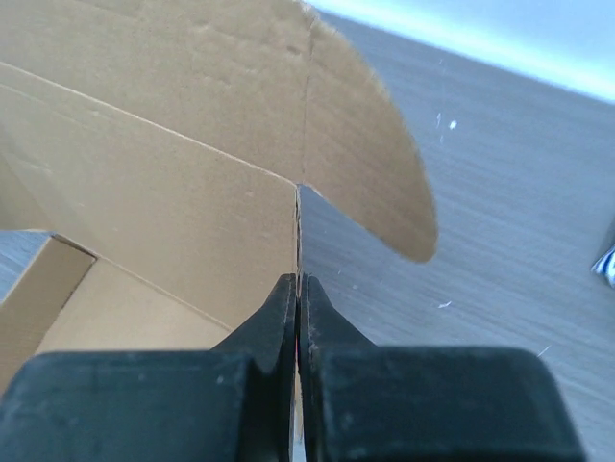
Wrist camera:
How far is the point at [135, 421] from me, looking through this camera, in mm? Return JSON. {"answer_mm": 31}
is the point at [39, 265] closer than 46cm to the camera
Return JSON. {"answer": true}
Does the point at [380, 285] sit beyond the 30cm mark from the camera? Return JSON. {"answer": true}
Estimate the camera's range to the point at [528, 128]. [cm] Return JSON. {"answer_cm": 43.2}
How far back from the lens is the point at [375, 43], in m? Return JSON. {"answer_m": 0.488}
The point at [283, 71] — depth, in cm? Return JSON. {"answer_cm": 10.7}
